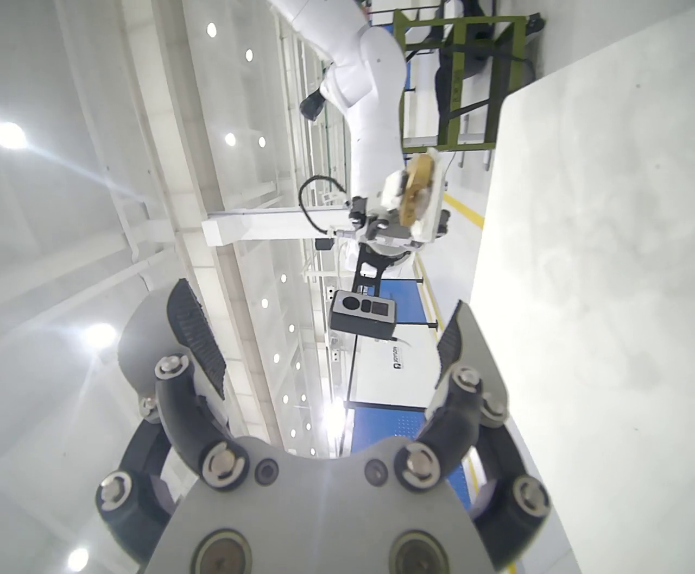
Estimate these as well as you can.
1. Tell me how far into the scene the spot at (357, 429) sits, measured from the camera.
2.36 meters
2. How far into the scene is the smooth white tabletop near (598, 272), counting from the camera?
0.30 meters
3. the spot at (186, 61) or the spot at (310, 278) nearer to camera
the spot at (186, 61)
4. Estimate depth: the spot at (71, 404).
2.68 meters
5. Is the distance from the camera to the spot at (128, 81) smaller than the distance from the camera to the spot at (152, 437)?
no
